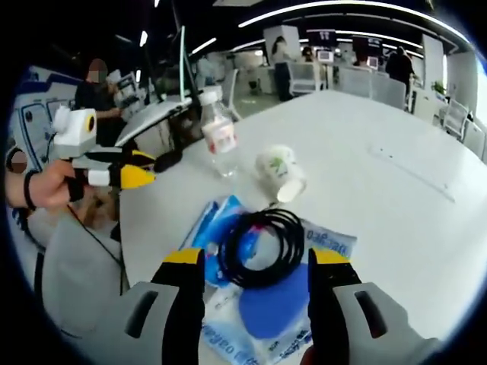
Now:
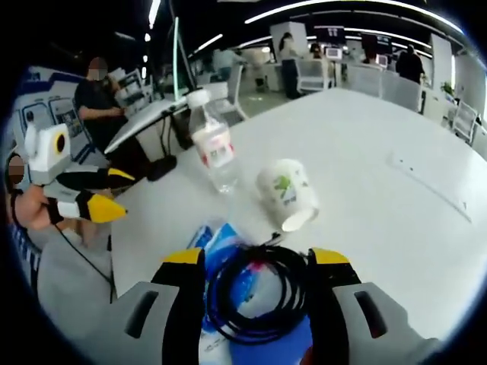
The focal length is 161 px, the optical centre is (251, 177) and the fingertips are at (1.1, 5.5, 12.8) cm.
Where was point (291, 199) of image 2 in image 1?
[283, 173]
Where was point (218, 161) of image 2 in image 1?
[224, 148]
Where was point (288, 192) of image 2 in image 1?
[280, 168]
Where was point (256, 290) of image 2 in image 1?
[259, 247]
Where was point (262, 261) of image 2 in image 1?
[263, 225]
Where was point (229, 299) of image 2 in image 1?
[237, 255]
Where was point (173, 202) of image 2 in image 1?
[182, 187]
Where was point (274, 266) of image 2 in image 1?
[273, 227]
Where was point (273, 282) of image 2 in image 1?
[272, 240]
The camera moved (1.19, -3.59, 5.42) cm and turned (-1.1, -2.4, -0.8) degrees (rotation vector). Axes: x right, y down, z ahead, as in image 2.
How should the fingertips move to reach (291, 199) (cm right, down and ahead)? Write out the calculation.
Same point in image 1: (283, 173)
Lens distortion: small
With the camera's turn undone = (283, 173) rotated by (1.1, 2.4, 0.8) degrees = (290, 170)
Disparity in y = 170 − 199 = -29 px
Pixels from centre = 170 − 177 = -7 px
Depth = (focal length × move down − pixels from centre × move ahead) / disparity = (161 × (-3.59) − (-7) × 5.42) / (-29) = (-577.99 − (-37.94)) / (-29) = -540.05 / (-29) = 18.6 cm
Right of the camera = (x − centre x) × depth / focal length = (291 − 251) × 18.6 / 161 = 4.6 cm
Down from the camera = (y − centre y) × depth / focal length = (199 − 177) × 18.6 / 161 = 2.5 cm
Offset = (right, down, depth) − fingertips = (4.6, 2.5, 18.6) − (1.1, 5.5, 12.8) = (3.5, -3.0, 5.8) cm
Is that point where the fingertips would close? no
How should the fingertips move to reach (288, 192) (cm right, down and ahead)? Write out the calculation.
Same point in image 1: (280, 168)
Lens distortion: small
With the camera's turn undone = (280, 168) rotated by (1.1, 2.4, 0.8) degrees = (287, 165)
Disparity in y = 165 − 192 = -27 px
Pixels from centre = 165 − 177 = -12 px
Depth = (focal length × move down − pixels from centre × move ahead) / disparity = (161 × (-3.59) − (-12) × 5.42) / (-27) = (-577.99 − (-65.04)) / (-27) = -512.95 / (-27) = 19.0 cm
Right of the camera = (x − centre x) × depth / focal length = (288 − 251) × 19.0 / 161 = 4.4 cm
Down from the camera = (y − centre y) × depth / focal length = (192 − 177) × 19.0 / 161 = 1.8 cm
Offset = (right, down, depth) − fingertips = (4.4, 1.8, 19.0) − (1.1, 5.5, 12.8) = (3.3, -3.7, 6.2) cm
Is that point where the fingertips would close? no
